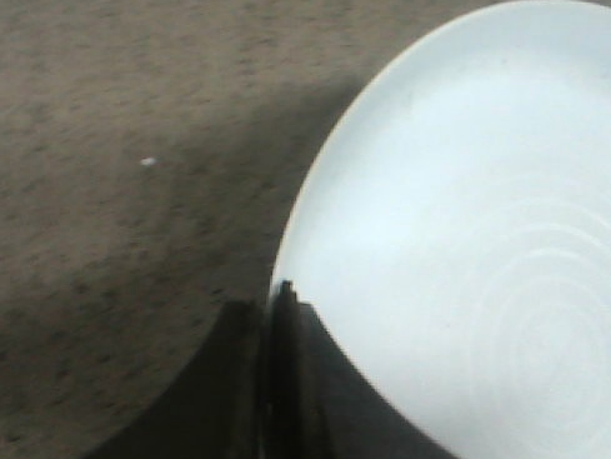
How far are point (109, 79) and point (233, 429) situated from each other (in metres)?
0.188

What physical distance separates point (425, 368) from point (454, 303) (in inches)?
0.75

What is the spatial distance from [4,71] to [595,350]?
21.6 cm

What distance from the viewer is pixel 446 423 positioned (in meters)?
0.165

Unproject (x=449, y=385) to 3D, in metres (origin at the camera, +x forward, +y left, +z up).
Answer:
(0.166, -0.038, -0.041)

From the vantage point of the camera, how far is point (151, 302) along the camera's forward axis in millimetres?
215

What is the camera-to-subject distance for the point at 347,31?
0.276 metres

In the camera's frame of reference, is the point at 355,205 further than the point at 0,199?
No

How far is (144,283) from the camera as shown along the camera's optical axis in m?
0.216

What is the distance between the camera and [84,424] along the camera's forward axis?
19.7 cm

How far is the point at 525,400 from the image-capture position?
17.4 cm

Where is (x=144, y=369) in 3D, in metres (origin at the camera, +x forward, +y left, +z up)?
(0.208, 0.055, -0.048)

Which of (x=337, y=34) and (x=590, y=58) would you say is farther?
(x=337, y=34)

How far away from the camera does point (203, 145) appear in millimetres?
237

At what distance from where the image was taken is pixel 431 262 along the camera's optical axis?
0.551ft

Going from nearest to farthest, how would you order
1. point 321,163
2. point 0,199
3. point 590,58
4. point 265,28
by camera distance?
point 321,163 < point 590,58 < point 0,199 < point 265,28

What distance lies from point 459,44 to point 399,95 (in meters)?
0.022

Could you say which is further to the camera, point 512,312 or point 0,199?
point 0,199

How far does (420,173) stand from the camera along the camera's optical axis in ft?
0.555

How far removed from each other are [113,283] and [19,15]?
109mm

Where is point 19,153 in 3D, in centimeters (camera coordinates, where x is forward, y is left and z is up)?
(21.2, 10.1, 2.7)

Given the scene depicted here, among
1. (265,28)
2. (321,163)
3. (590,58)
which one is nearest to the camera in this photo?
(321,163)

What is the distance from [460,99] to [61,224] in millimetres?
139
